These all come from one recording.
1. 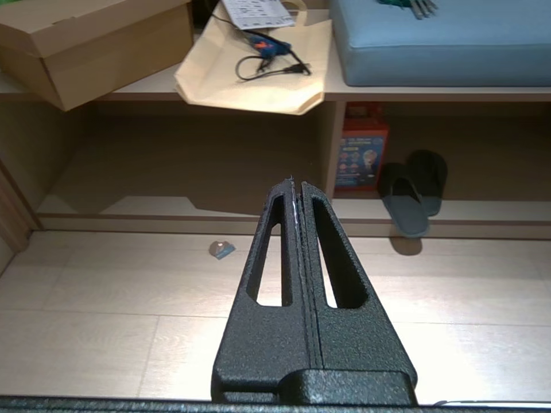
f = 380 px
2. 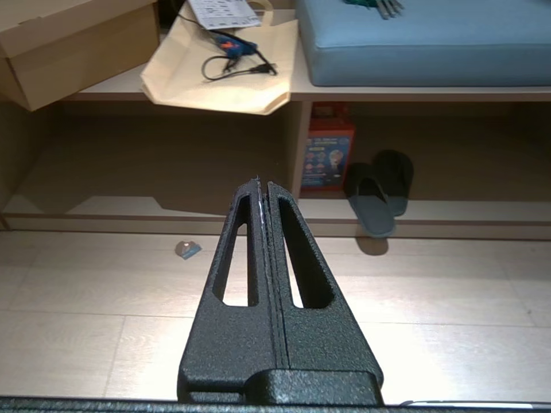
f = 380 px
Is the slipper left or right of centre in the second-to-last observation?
right
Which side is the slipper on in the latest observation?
right
